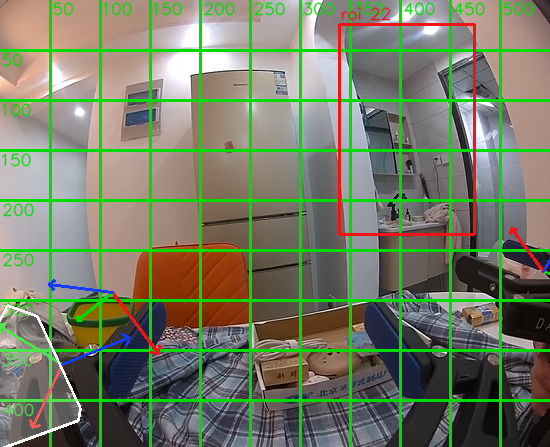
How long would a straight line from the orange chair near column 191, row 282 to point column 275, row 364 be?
I'd say 39.5cm.
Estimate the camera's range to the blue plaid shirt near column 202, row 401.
Looks like 21.9cm.
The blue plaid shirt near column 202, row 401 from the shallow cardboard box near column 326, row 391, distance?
Just about 15.2cm.
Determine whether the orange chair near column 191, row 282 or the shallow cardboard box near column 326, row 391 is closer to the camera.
The shallow cardboard box is the nearer one.
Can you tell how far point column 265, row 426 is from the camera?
Looks like 18.9cm.
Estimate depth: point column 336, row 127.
Close to 128.7cm.
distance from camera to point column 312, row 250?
About 172.3cm.
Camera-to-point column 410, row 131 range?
190.4cm from the camera.
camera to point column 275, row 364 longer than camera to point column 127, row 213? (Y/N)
N
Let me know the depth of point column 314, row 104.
Its depth is about 144.0cm.
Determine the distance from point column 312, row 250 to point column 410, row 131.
It comes to 153.1cm.
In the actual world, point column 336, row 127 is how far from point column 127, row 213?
The distance is about 149.0cm.
